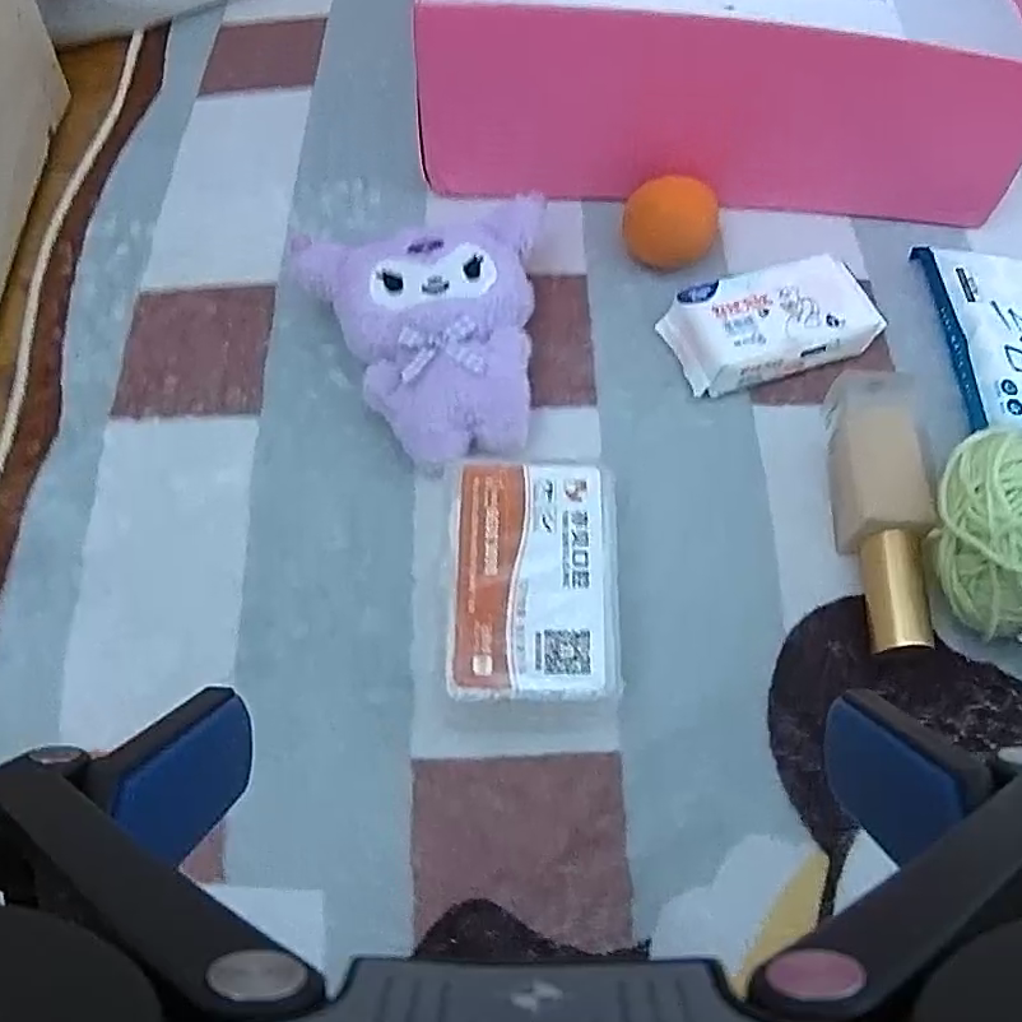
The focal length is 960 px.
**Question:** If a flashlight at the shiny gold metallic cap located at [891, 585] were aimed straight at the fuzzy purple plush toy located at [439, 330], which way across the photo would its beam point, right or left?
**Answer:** left

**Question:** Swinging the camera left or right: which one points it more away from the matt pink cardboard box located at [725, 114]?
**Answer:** left

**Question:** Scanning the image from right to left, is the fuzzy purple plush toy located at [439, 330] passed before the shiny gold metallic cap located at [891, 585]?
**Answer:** no

